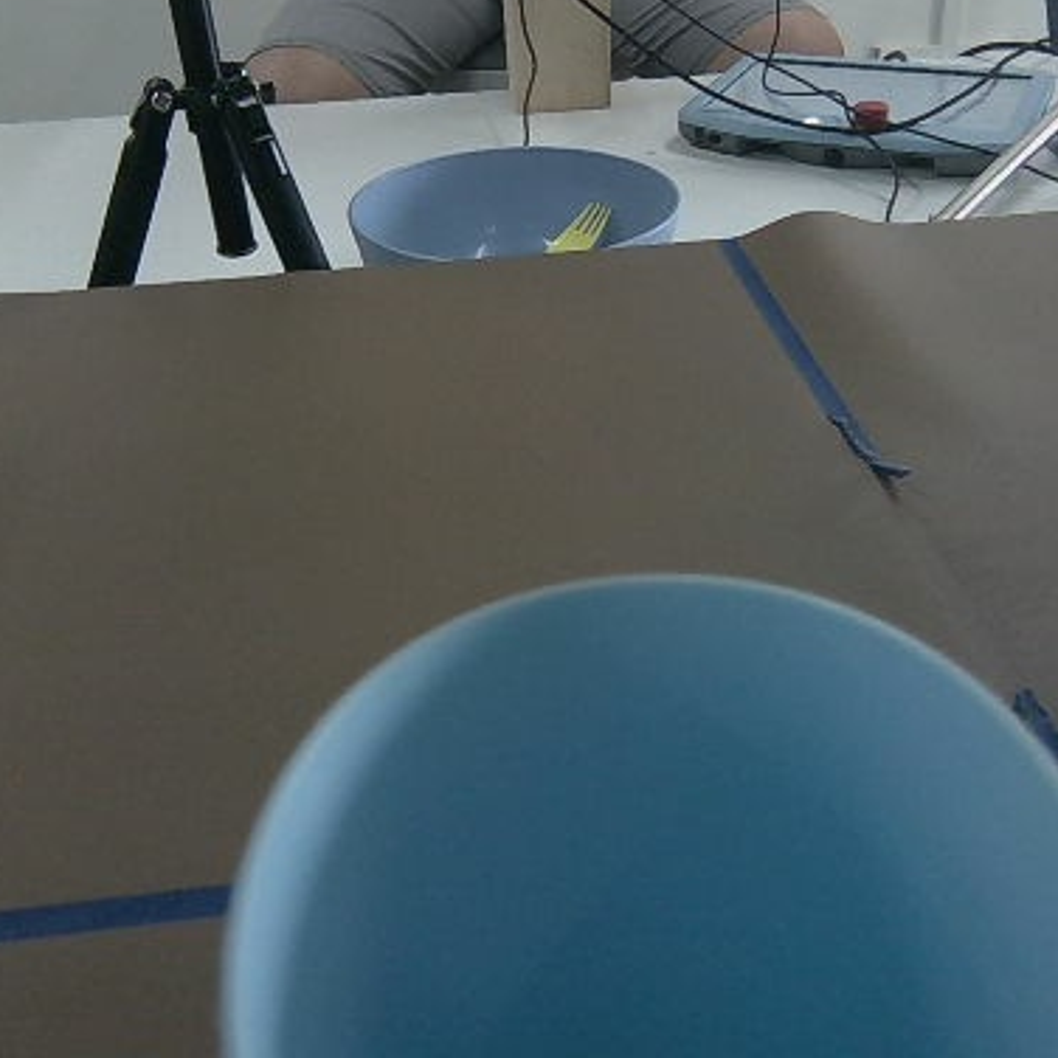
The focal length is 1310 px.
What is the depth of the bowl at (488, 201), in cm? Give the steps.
Actual span ≈ 19.7 cm
Opposite edges: (349, 216), (674, 187)
Span in the image = √((674 − 349)² + (216 − 187)²) = 326 px
Depth = focal length × actual span / span in the image = 1310 × 19.7 / 326 = 79.2 cm
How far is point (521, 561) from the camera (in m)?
0.451
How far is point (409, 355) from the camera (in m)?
0.587
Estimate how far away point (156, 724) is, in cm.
38.6
